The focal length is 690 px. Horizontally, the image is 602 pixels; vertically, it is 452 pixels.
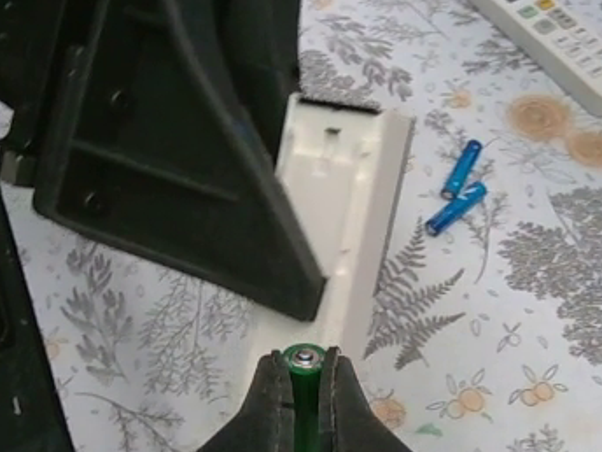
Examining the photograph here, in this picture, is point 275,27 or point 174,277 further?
point 174,277

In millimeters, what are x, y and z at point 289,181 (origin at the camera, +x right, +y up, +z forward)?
(-3, 12, 184)

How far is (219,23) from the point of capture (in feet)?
0.744

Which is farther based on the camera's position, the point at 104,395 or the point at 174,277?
the point at 174,277

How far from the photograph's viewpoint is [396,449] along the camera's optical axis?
9.2 centimetres

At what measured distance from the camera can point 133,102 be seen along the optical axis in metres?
0.199

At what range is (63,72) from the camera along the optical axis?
0.631 feet

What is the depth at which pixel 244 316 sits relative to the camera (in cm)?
38.8

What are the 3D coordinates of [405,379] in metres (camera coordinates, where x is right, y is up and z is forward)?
(0.055, -0.080, 0.354)

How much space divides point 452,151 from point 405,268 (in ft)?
0.299

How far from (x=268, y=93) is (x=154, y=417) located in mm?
211

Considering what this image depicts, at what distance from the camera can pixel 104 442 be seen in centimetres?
35.6

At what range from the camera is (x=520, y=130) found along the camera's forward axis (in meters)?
0.439

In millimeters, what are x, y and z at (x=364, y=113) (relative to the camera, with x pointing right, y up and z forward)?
(16, 28, 176)

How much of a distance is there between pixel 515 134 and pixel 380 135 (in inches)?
11.45

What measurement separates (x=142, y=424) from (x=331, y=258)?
0.738 ft

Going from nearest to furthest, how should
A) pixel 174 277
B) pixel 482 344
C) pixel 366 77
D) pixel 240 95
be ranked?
pixel 240 95 < pixel 482 344 < pixel 174 277 < pixel 366 77

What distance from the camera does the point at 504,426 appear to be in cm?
33.2

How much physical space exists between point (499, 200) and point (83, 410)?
267 mm

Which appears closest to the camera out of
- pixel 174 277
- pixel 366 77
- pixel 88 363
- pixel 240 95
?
pixel 240 95

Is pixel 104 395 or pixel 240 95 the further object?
pixel 104 395

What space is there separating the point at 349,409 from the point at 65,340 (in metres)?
0.323

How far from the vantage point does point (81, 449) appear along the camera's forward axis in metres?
0.355
